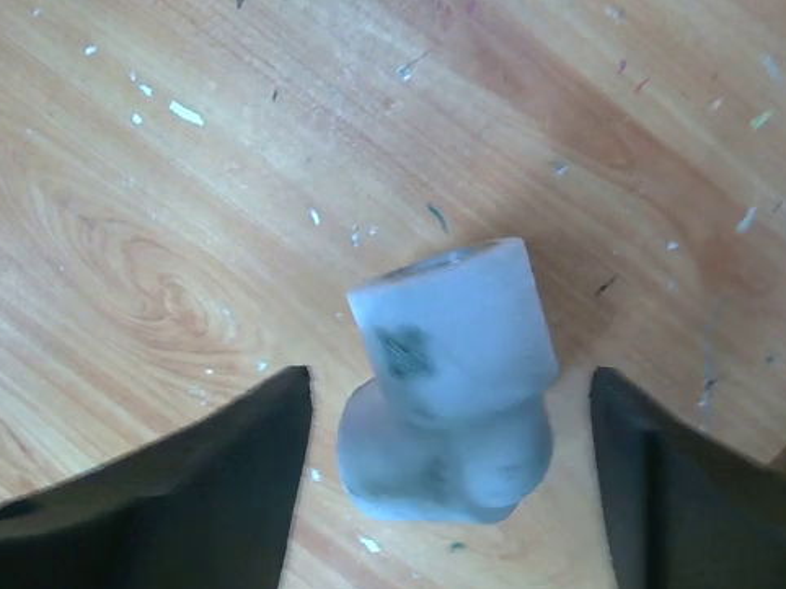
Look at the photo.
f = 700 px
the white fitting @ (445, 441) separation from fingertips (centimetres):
1.9
